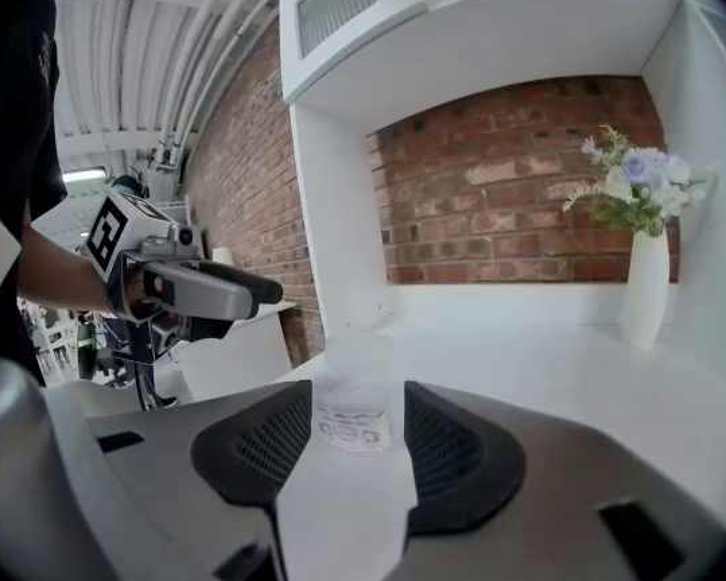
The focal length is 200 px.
### What distance separates the point at <497, 251> from the camera? (in millimeters)
441

### Locate any container and estimate the distance from the camera (millimeters). It may not be in the frame, in which case answer "null".
<357, 411>, 159 mm

### Estimate how far from the lens the point at <383, 117> is. (in millimeters)
407

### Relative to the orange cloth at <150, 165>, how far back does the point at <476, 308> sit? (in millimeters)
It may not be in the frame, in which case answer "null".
null

